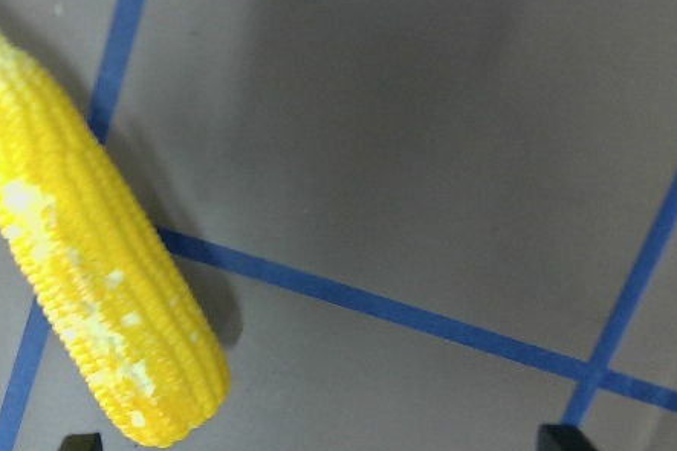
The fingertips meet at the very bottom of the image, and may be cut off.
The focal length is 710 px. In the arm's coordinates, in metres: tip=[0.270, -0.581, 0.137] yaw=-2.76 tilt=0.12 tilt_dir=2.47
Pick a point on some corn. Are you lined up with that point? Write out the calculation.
Corn: pixel (124, 314)
Going straight down, the gripper lands at: (269, 252)
Error right in the picture ≈ -0.056 m
Error up in the picture ≈ -0.007 m
Picture right, in the arm's axes = (cos(yaw), sin(yaw)) = (cos(-2.76), sin(-2.76)) = (-0.928, -0.372)
Picture up, in the arm's axes = (-sin(yaw), cos(yaw)) = (0.372, -0.928)
Move = error right · picture right + error up · picture up = -0.056 · (-0.928, -0.372) + (-0.007) · (0.372, -0.928) = (0.049, 0.027) m
Goal = tip + move = (0.270, -0.581) + (0.049, 0.027) = (0.319, -0.554) m
Distance to move = √(0.049² + 0.027²) = 0.056 m
Lined up (within 0.02 m)? 0.056 ≥ 0.02, so no
